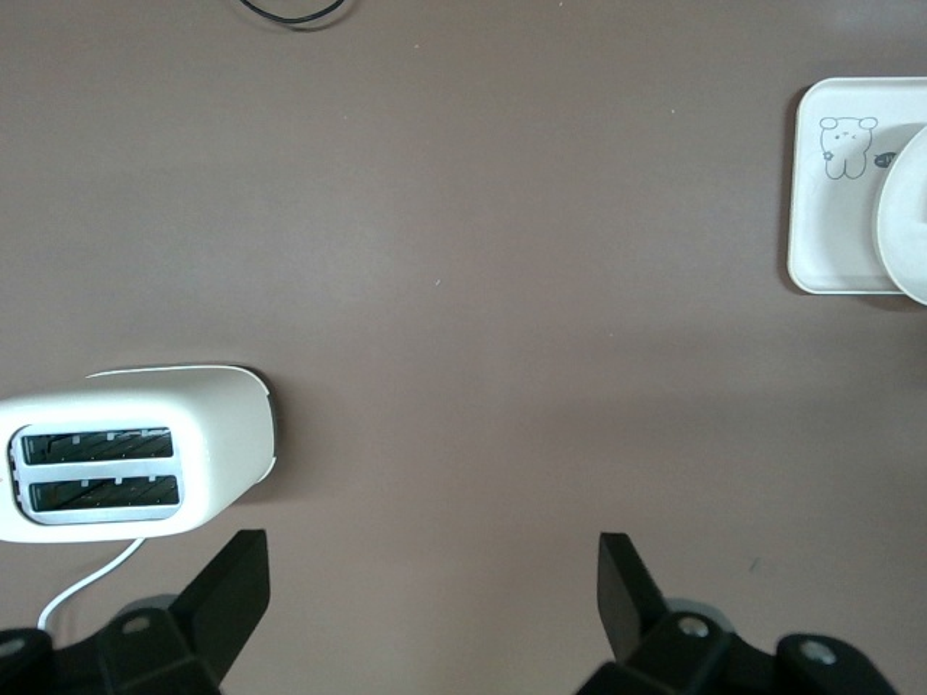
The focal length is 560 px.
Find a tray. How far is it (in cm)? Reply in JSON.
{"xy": [858, 122], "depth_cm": 58.0}
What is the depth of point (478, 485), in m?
0.629
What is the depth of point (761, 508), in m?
0.630
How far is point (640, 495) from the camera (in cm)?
62.9
